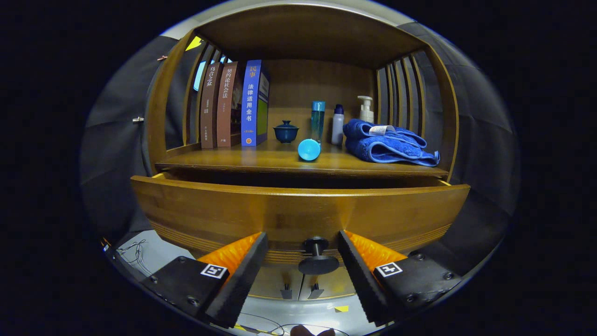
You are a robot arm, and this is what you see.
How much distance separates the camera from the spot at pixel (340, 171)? 18.0 cm
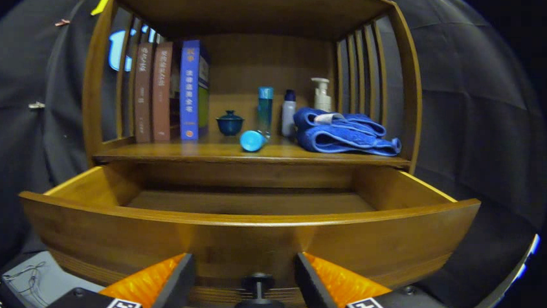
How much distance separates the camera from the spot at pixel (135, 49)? 35.0 cm
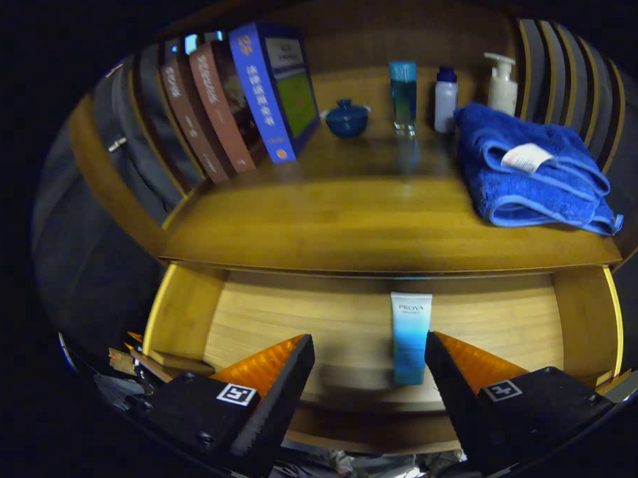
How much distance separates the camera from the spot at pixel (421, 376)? 16.6 cm
